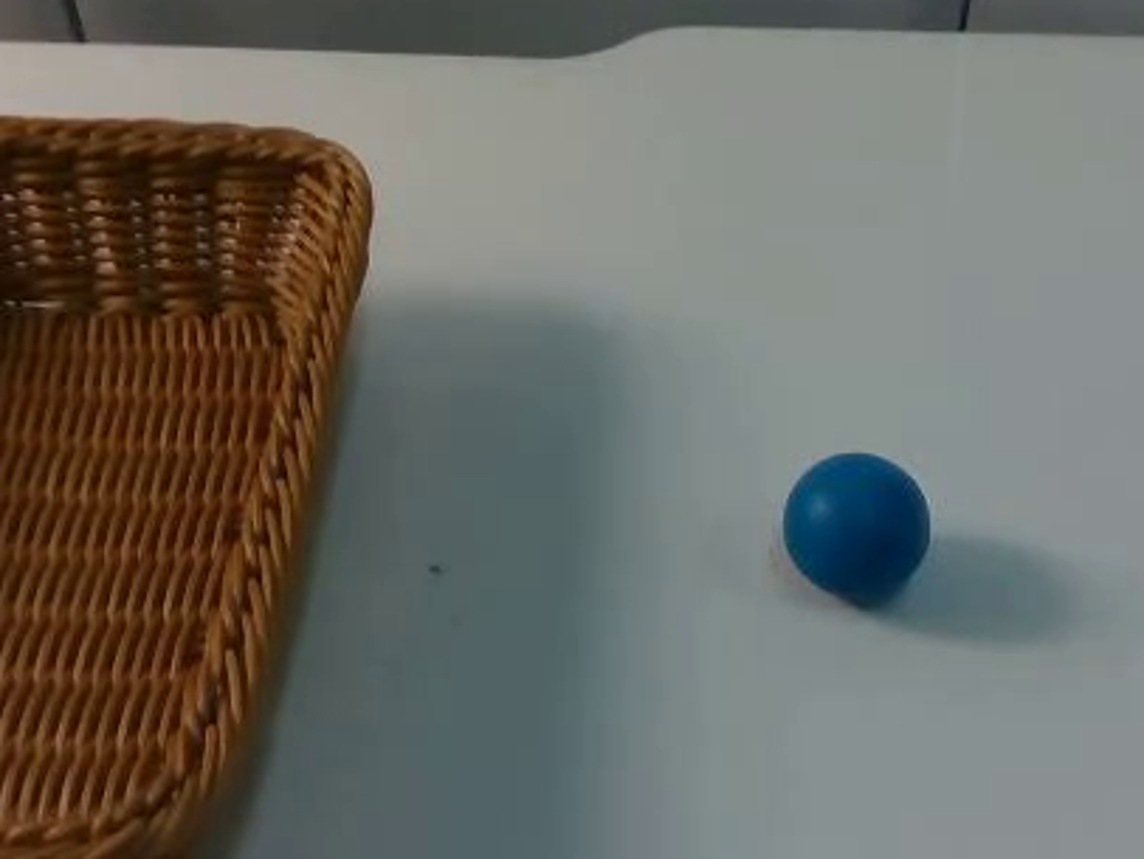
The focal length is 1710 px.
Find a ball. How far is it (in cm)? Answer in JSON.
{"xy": [858, 522], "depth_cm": 50.0}
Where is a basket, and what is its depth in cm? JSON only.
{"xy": [286, 556], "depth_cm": 48.4}
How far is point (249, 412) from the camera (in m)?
0.574
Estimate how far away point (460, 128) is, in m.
0.704
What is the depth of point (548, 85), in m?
0.724
